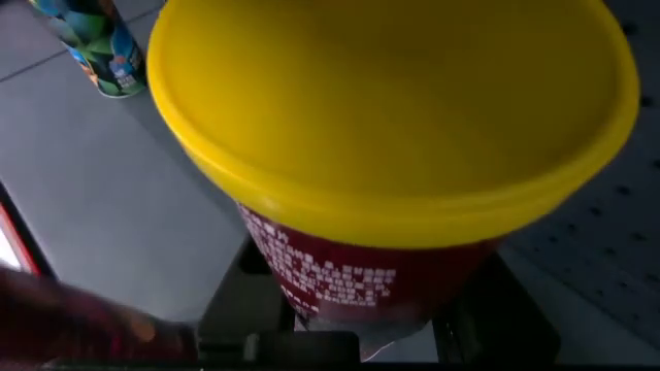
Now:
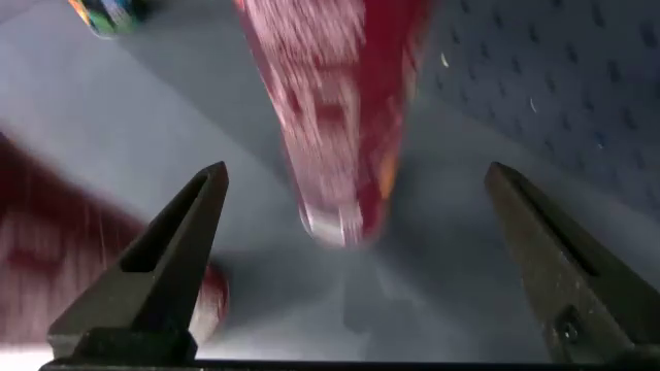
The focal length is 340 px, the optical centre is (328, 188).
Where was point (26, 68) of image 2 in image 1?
[33, 119]
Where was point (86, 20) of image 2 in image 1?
[94, 81]
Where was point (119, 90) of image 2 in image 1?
[116, 147]
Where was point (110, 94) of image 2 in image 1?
[108, 151]
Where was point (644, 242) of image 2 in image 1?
[599, 342]
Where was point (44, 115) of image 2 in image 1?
[42, 168]
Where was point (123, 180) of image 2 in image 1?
[107, 240]
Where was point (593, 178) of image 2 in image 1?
[554, 272]
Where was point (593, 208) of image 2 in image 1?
[553, 302]
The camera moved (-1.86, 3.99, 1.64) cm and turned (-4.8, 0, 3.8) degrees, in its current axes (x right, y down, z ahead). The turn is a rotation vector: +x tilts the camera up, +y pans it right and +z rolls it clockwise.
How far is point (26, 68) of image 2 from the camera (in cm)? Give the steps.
In image 1: (33, 119)
Lens distortion: small
Without the rotation = (33, 119) rotated by (4.8, 0, -3.8) degrees = (23, 109)
Parallax in y = 109 - 68 = 41 px
Pixels from centre = 109 - 188 = -79 px
Depth = (focal length * move down - pixels from centre * move ahead) / parallax = (340 * 3.99 - (-79) * 1.64) / 41 = (1356.6 - (-129.56)) / 41 = 1486.16 / 41 = 36.2 cm
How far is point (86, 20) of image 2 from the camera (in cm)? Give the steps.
In image 1: (94, 81)
Lens distortion: small
Without the rotation = (94, 81) rotated by (4.8, 0, -3.8) degrees = (80, 65)
Parallax in y = 65 - 20 = 45 px
Pixels from centre = 65 - 188 = -123 px
Depth = (focal length * move down - pixels from centre * move ahead) / parallax = (340 * 3.99 - (-123) * 1.64) / 45 = (1356.6 - (-201.72)) / 45 = 1558.32 / 45 = 34.6 cm
